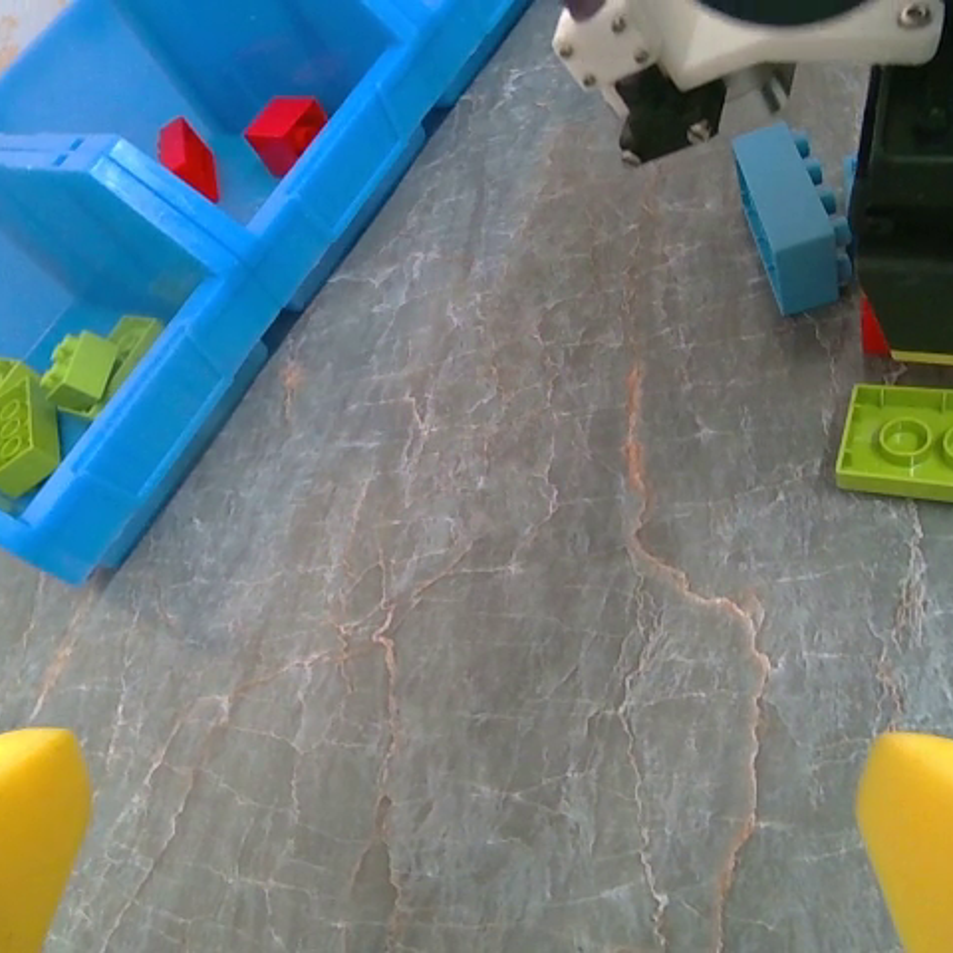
(1) If the camera fired its flash, would the blue brick seen at (799, 229) catch less of that light than the green brick seen at (84, 358)?
Solution: no
(2) From which side of the photo should a sideways-moving cover start so that the blue brick seen at (799, 229) stays visible longer than the green brick seen at (84, 358), left or right?
Solution: left
(3) Would the NumPy slice img[:, :img.shape[1] // 2] include the green brick seen at (84, 358)?
Solution: yes
(4) For the blue brick seen at (799, 229) to be kept by the crop, which half of the frame should be trimmed off, left or right?
Solution: left
